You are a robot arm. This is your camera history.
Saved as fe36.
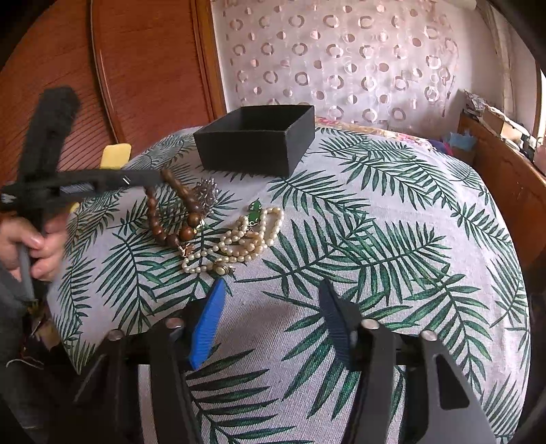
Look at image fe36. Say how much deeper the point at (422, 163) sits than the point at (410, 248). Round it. approx. 9 centimeters
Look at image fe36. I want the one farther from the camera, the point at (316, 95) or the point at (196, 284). the point at (316, 95)
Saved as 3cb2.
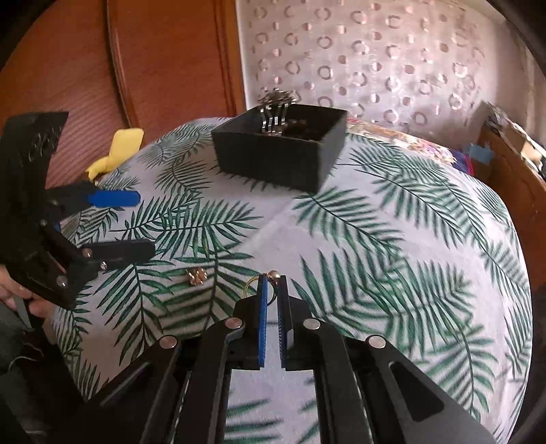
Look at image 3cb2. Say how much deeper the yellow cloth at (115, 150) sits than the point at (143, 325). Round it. approx. 36 centimeters
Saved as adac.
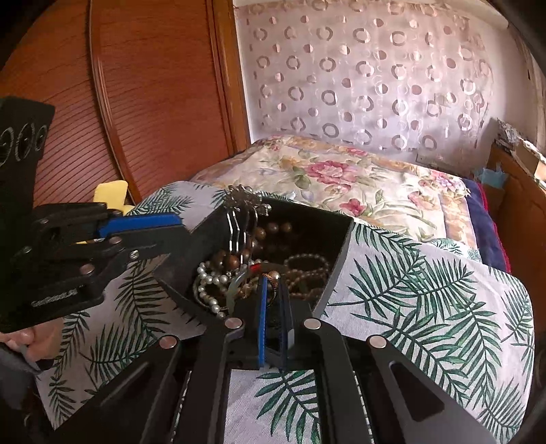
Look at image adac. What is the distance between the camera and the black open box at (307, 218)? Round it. approx. 19 centimeters
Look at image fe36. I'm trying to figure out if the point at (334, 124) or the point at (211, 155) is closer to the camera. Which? the point at (211, 155)
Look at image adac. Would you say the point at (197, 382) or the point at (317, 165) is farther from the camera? the point at (317, 165)
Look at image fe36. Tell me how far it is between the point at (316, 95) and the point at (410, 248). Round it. approx. 207 centimeters
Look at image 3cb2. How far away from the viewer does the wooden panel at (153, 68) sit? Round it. approx. 64 centimeters
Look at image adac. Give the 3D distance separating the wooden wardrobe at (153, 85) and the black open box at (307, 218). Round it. approx. 98 centimeters
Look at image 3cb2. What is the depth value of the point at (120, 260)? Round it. approx. 11 centimeters
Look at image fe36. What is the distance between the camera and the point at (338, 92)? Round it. approx. 161 centimeters
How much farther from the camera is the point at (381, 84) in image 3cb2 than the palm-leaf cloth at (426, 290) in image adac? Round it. 119 centimeters
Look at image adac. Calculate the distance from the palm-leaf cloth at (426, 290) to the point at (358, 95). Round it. approx. 185 centimeters
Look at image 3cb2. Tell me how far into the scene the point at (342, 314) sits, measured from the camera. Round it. approx. 12 centimeters
